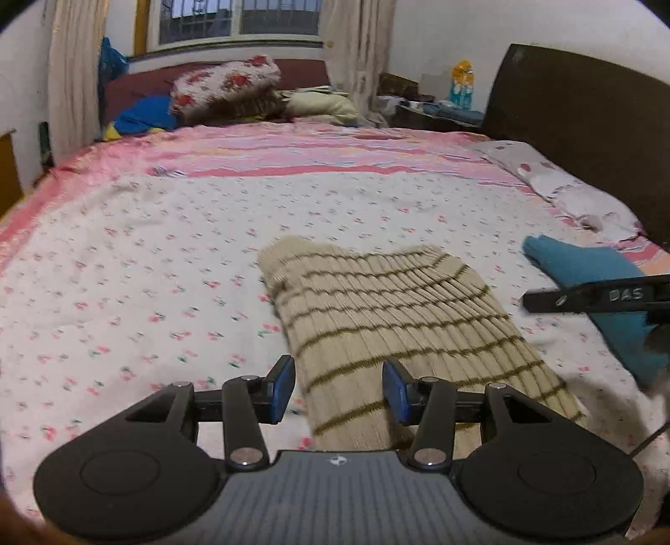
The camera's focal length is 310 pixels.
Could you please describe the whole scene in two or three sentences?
A black gripper is held over a bed covered with a white sheet with a small floral pattern, where a cream striped knit item is lying. A teal cloth and a pillow rest on the right side near a dark headboard, and more fabrics are piled at the far side of the bed. Behind them are a window with bars and light curtains.
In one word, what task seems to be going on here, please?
Folding
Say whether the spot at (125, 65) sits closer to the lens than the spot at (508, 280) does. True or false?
False
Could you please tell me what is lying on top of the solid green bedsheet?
The bedsheet is actually white with a small floral pattern, and a cream striped knit item and a teal cloth are lying on it.
